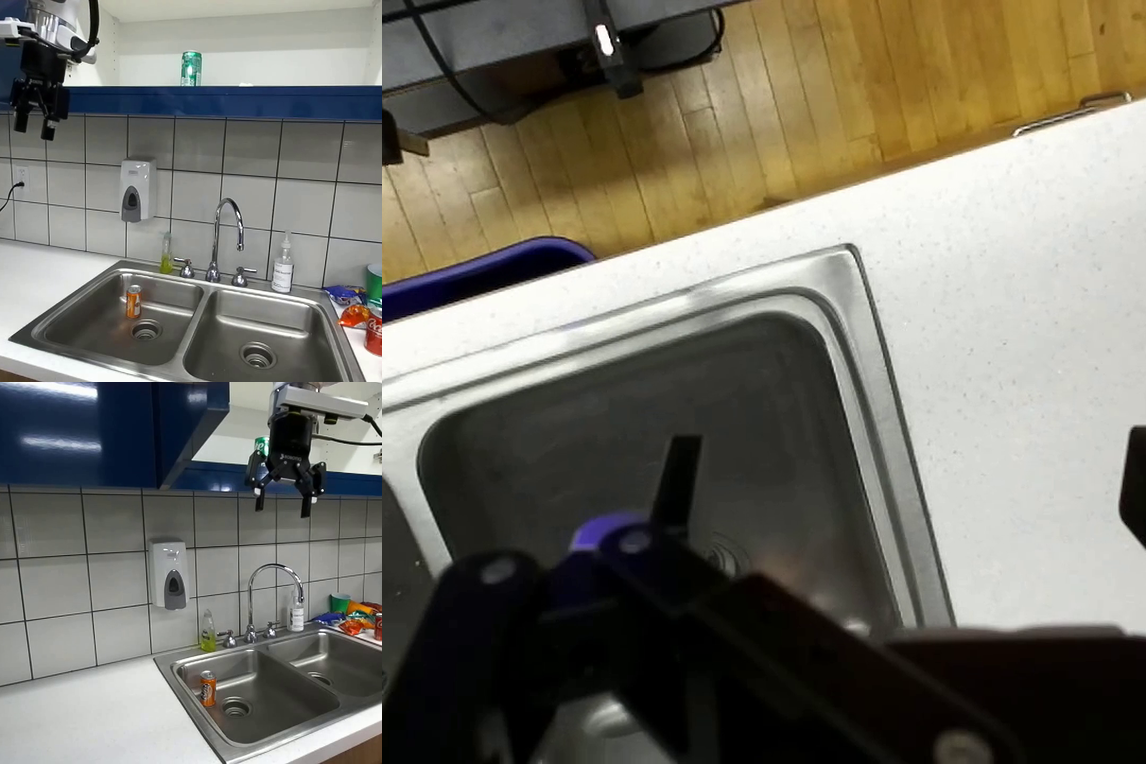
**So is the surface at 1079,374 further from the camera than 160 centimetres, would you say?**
nope

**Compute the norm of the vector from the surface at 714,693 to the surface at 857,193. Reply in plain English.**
My estimate is 58 centimetres.

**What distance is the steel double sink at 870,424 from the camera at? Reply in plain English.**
Its depth is about 69 centimetres.

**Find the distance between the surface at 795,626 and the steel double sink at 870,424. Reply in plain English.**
That's roughly 60 centimetres.

